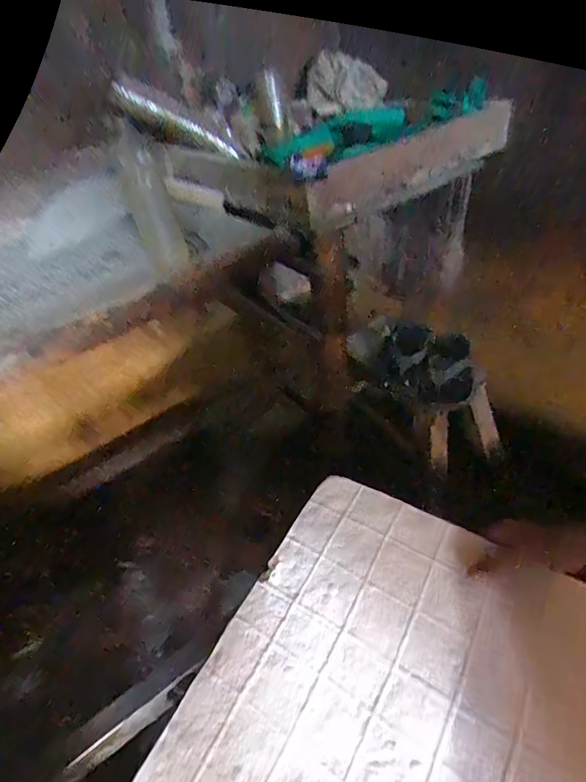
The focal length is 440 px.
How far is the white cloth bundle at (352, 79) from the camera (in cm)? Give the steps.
Opposite edges: (306, 85), (387, 85)
True size ≈ 17.9 cm
Apparent size = 387 − 306 = 81 px
Depth = focal length × true size ÷ apparent size = 440 × 17.9 ÷ 81 = 97.2 cm
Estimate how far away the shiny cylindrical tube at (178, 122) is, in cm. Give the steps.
Opposite edges: (110, 84), (246, 157)
True size ≈ 31.4 cm
Apparent size = √((246 − 110)² + (157 − 84)²) = 154 px
Depth = focal length × true size ÷ apparent size = 440 × 31.4 ÷ 154 = 89.7 cm
